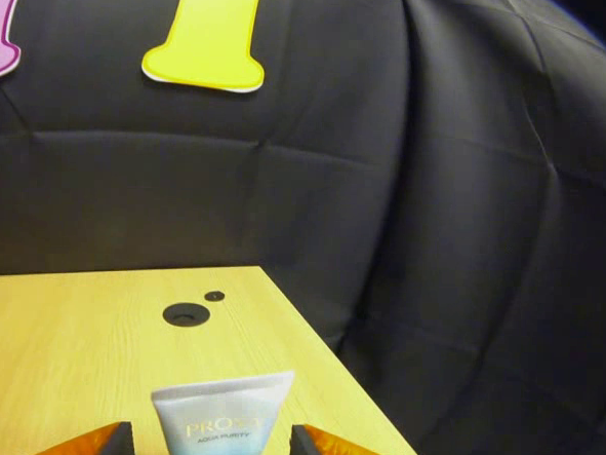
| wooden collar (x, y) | No wooden collar in this image. |
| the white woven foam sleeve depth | No white woven foam sleeve in view. |
